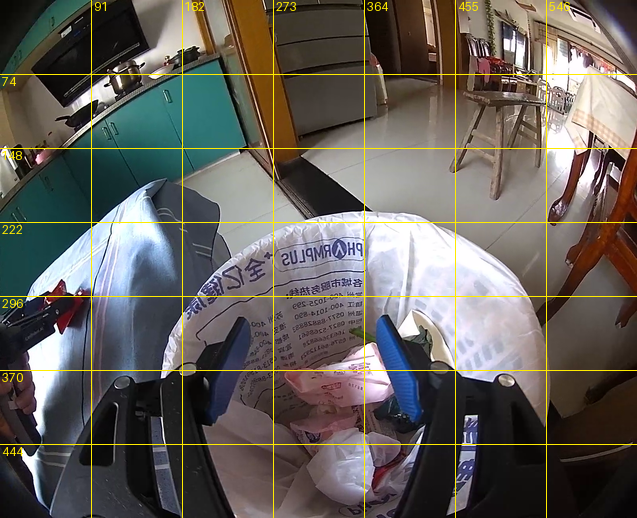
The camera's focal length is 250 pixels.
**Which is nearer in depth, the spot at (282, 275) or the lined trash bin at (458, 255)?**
The lined trash bin at (458, 255).

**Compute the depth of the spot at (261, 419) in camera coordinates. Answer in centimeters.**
19.3cm.

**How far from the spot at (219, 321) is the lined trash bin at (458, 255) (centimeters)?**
21.0cm.

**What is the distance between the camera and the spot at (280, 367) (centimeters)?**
25.7cm.

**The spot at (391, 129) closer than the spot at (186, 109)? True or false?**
False.

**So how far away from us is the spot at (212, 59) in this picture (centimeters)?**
106.6cm.

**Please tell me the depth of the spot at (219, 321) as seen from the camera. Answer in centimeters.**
19.8cm.

